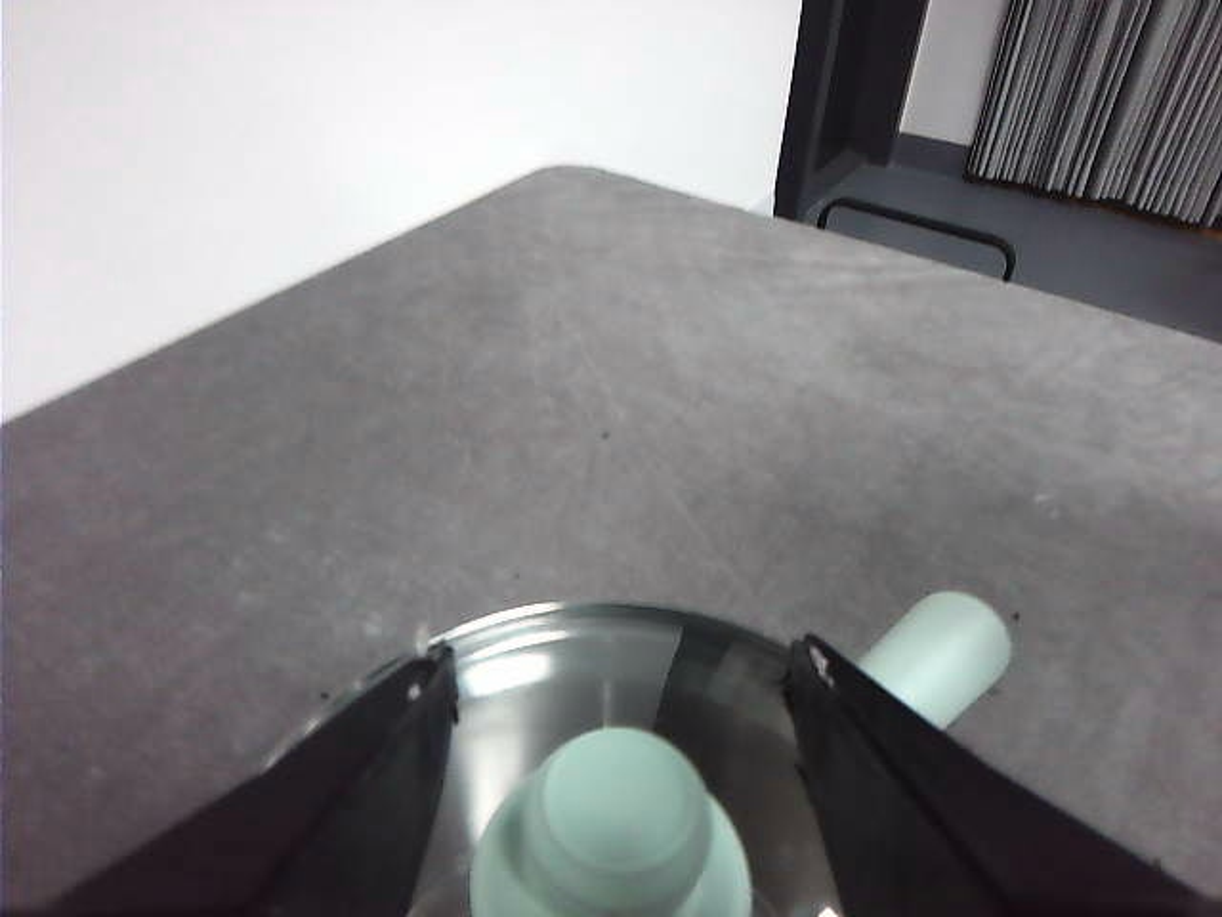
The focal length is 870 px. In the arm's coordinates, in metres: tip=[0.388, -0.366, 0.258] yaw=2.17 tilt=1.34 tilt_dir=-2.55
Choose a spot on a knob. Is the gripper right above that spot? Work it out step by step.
Knob: pixel (611, 831)
Where the gripper would land: (633, 818)
Gap right in the image ≈ -0.003 m
Gap up in the image ≈ -0.003 m
Image right, in the arm's axes = (cos(yaw), sin(yaw)) = (cos(2.17), sin(2.17)) = (-0.564, 0.826)
Image up, in the arm's axes = (-sin(yaw), cos(yaw)) = (-0.826, -0.564)
Move = gap right * image right + gap up * image up = -0.003 * (-0.564, 0.826) + (-0.003) * (-0.826, -0.564) = (0.004, -0.001) m
Target = tip + move = (0.388, -0.366) + (0.004, -0.001) = (0.392, -0.367) m
Distance to move = sqrt(0.004^2 + (-0.001)^2) = 0.004 m
Lined up (within 0.02 m)? 0.004 < 0.02, so yes
